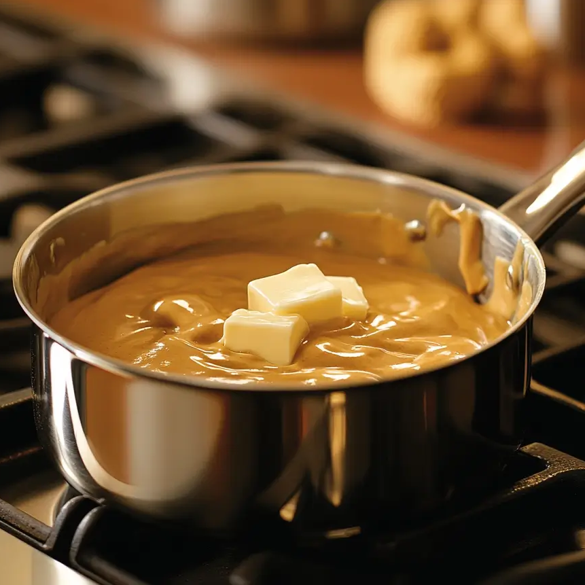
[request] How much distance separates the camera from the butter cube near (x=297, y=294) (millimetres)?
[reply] It's about 537mm away.
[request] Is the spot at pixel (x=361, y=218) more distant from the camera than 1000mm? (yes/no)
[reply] No
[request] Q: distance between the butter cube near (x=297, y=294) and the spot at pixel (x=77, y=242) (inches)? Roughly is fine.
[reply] Around 3in.
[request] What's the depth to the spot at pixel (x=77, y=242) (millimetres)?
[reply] That's 569mm.
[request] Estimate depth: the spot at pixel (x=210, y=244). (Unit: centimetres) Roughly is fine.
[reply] I'd say 62cm.
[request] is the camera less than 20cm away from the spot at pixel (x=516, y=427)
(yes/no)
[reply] No
